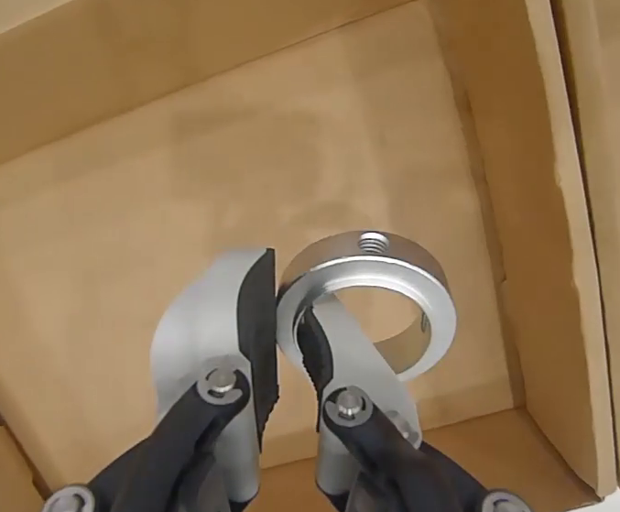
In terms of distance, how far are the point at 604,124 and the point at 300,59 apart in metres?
0.117

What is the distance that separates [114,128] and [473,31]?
15.4 centimetres

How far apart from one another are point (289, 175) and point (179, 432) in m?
0.145

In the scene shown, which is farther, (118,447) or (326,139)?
(118,447)

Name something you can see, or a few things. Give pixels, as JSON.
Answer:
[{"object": "metal ring", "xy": [435, 307]}]

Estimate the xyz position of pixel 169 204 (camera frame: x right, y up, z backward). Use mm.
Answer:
(-67, 24, -208)

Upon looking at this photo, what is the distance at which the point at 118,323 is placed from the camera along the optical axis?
0.222 m

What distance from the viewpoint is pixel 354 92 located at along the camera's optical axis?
195mm

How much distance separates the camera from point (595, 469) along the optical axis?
0.538 ft

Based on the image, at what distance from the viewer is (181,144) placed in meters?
0.202

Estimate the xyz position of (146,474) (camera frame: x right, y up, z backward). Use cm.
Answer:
(-2.8, -3.7, -6.9)

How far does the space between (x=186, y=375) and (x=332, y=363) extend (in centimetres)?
3.3

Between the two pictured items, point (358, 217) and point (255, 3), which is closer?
point (255, 3)

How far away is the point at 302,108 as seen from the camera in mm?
198

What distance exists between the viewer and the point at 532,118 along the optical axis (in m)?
0.146

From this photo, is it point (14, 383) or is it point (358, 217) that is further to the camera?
point (14, 383)

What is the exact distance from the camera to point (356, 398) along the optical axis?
86mm

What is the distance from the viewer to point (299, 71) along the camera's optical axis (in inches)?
7.64
